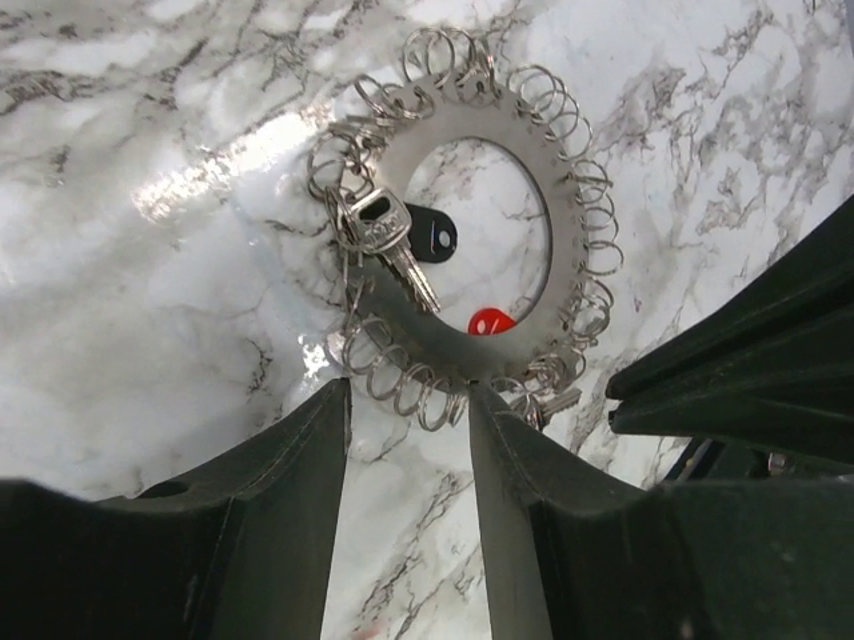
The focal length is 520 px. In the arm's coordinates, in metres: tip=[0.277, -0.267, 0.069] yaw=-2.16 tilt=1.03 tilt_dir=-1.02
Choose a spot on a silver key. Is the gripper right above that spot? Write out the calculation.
Silver key: pixel (380, 239)
Going straight down, the gripper lands at: (329, 379)
Error right in the picture ~ 0.019 m
Error up in the picture ~ 0.053 m
Picture right, in the arm's axes = (cos(yaw), sin(yaw)) = (cos(-2.16), sin(-2.16)) = (-0.556, -0.831)
Picture up, in the arm's axes = (-sin(yaw), cos(yaw)) = (0.831, -0.556)
Move = error right * picture right + error up * picture up = 0.019 * (-0.556, -0.831) + 0.053 * (0.831, -0.556) = (0.033, -0.045) m
Goal = tip + move = (0.277, -0.267) + (0.033, -0.045) = (0.310, -0.312) m
Distance to move = sqrt(0.033**2 + (-0.045)**2) = 0.056 m
Lined up (within 0.02 m)? 0.056 >= 0.02, so no
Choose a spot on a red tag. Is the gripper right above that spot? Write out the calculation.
Red tag: pixel (490, 320)
Going straight down, the gripper lands at: (329, 379)
Error right in the picture ~ 0.077 m
Error up in the picture ~ 0.023 m
Picture right, in the arm's axes = (cos(yaw), sin(yaw)) = (cos(-2.16), sin(-2.16)) = (-0.556, -0.831)
Picture up, in the arm's axes = (-sin(yaw), cos(yaw)) = (0.831, -0.556)
Move = error right * picture right + error up * picture up = 0.077 * (-0.556, -0.831) + 0.023 * (0.831, -0.556) = (-0.024, -0.077) m
Goal = tip + move = (0.277, -0.267) + (-0.024, -0.077) = (0.253, -0.344) m
Distance to move = sqrt((-0.024)**2 + (-0.077)**2) = 0.081 m
Lined up (within 0.02 m)? 0.081 >= 0.02, so no
